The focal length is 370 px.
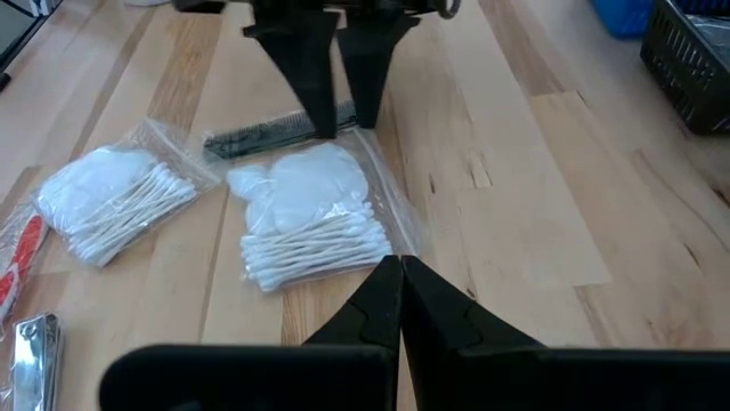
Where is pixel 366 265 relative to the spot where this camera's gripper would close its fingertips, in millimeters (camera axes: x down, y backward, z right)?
(14, -99, -10)

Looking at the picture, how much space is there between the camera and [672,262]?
0.19 meters

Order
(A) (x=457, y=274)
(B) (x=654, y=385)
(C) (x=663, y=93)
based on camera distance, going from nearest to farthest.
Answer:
(B) (x=654, y=385) < (A) (x=457, y=274) < (C) (x=663, y=93)

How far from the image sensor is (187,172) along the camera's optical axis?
264 mm

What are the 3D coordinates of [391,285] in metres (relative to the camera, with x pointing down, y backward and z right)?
(0.017, -0.082, 0.006)

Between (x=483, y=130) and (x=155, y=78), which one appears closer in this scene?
(x=483, y=130)

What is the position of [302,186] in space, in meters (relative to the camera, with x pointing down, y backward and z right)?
(-0.012, -0.224, -0.037)

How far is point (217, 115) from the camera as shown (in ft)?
0.99

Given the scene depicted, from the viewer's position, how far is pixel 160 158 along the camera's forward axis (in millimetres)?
274

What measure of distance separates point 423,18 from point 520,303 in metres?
0.28

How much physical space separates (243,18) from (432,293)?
1.330 ft

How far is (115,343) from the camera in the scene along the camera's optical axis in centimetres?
19.9

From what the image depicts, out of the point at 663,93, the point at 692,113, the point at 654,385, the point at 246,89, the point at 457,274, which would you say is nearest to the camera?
the point at 654,385

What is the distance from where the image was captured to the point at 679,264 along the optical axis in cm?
18.9

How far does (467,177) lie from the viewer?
0.777 ft

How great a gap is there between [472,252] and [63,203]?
0.26 meters

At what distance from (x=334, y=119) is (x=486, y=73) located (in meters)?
0.14

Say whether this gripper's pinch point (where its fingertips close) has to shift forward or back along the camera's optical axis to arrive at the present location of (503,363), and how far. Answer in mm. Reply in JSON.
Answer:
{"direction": "back", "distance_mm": 66}

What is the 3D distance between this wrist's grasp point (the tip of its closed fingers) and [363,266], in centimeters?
10.1

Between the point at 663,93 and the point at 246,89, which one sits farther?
the point at 246,89

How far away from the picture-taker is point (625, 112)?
25.4cm

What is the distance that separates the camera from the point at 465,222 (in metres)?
0.22

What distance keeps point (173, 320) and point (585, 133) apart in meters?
0.28

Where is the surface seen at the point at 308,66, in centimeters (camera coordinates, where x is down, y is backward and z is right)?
(-8.0, -21.2, -3.2)

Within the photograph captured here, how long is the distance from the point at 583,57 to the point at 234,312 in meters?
0.32

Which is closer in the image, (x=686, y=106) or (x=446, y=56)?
(x=686, y=106)

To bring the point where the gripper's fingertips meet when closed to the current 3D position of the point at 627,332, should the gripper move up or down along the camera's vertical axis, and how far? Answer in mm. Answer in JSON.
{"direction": "down", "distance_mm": 41}
